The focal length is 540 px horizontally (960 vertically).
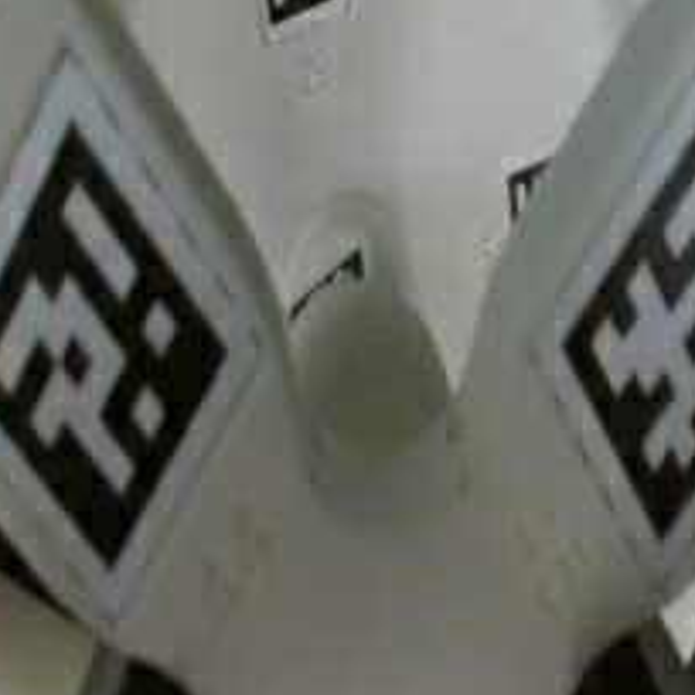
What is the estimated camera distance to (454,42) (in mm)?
159

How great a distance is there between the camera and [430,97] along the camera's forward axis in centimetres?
16.2

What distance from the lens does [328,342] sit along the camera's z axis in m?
0.107

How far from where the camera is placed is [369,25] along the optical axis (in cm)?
15.7

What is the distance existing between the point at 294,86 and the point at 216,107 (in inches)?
0.94

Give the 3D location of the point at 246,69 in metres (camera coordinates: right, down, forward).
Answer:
(-0.030, -0.046, 0.159)

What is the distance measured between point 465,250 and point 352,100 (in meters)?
0.045

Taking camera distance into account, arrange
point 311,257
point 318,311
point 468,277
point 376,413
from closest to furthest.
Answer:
point 376,413 → point 318,311 → point 311,257 → point 468,277

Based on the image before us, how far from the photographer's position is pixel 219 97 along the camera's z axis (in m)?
0.161

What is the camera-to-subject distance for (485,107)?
16.3cm

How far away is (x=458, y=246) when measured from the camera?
17.1 cm

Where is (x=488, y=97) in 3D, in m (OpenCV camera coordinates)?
(0.042, -0.042, 0.162)

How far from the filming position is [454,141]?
0.165 meters

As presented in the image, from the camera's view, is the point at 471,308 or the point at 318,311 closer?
the point at 318,311

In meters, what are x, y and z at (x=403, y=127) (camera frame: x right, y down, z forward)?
(0.017, -0.038, 0.164)

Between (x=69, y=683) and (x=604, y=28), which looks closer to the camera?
(x=604, y=28)

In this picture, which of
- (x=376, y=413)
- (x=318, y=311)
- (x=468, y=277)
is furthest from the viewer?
(x=468, y=277)

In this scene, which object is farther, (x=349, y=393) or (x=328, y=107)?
(x=328, y=107)

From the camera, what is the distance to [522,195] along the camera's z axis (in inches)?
6.63

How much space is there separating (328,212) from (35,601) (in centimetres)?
13.3

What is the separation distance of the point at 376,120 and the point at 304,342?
0.066 metres

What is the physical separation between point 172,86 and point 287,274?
0.046 meters

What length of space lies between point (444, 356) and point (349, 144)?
50 millimetres
